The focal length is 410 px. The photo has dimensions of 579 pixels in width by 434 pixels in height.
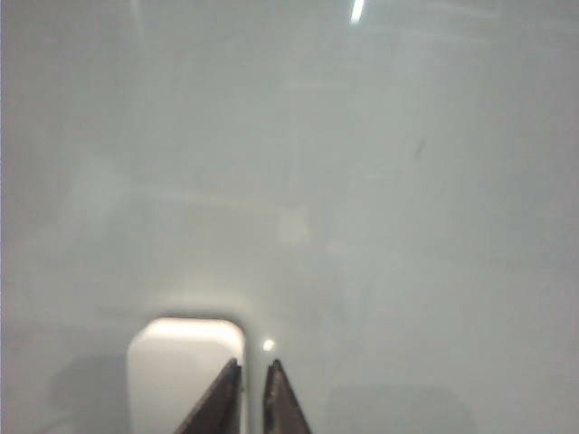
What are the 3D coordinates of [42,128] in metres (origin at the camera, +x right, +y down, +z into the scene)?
(-0.123, -0.042, 0.202)

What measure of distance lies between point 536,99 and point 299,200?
0.398ft

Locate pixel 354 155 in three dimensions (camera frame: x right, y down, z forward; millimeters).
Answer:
(29, -30, 204)

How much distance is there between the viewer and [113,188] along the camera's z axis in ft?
0.678

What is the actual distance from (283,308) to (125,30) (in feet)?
0.514

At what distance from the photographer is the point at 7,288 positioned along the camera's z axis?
22.1 cm

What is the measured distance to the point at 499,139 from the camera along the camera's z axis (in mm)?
201

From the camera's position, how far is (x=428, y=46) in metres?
0.191

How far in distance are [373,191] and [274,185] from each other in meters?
0.050

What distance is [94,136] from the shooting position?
20.2 cm

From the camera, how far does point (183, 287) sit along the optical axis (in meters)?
0.219

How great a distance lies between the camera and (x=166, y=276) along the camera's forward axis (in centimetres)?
21.7

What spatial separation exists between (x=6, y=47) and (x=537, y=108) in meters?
0.252

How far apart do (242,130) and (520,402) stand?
213mm

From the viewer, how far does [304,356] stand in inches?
8.95

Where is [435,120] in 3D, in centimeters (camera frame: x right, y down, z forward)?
(6.8, -4.6, 20.0)

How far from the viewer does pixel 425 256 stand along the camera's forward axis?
0.213 metres

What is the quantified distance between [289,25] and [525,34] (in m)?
0.108
